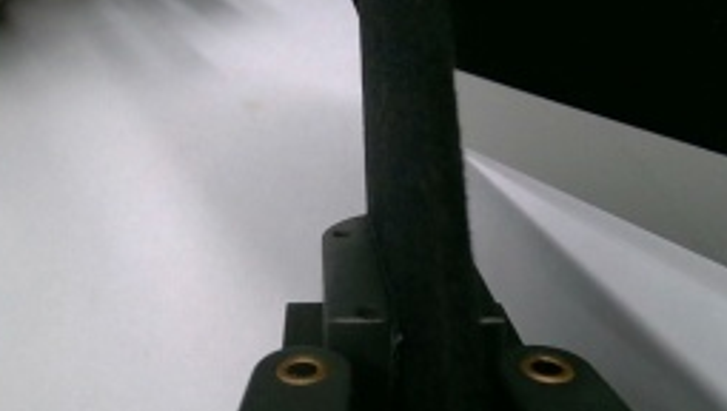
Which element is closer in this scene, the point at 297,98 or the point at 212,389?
the point at 212,389

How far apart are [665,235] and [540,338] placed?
0.04 m

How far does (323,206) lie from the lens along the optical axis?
0.644 ft

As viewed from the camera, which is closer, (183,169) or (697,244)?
(697,244)

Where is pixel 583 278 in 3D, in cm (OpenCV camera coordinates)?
(5.7, 1.9, 16.3)

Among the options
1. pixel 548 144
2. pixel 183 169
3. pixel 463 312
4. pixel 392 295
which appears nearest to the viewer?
pixel 463 312

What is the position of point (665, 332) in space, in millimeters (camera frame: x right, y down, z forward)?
(72, 30, 150)

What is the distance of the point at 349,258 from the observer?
0.09 m

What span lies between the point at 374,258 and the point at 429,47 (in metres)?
0.04

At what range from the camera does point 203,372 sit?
17.3 centimetres

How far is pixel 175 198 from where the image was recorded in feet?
0.70

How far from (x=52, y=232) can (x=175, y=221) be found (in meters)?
0.05

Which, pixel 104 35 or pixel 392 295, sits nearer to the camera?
pixel 392 295

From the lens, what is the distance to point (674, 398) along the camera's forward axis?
0.14 metres

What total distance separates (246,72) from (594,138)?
0.428ft

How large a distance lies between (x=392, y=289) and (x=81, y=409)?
134 millimetres

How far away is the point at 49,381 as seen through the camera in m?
0.18

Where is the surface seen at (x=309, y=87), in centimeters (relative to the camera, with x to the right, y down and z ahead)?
(-2.0, -4.3, 22.9)

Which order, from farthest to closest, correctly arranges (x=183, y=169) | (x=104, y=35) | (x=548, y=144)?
(x=104, y=35)
(x=183, y=169)
(x=548, y=144)

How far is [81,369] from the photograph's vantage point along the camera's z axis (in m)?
0.18

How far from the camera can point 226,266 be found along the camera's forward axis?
19.1 centimetres

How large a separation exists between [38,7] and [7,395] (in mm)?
210

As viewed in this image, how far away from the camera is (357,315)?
0.260 feet
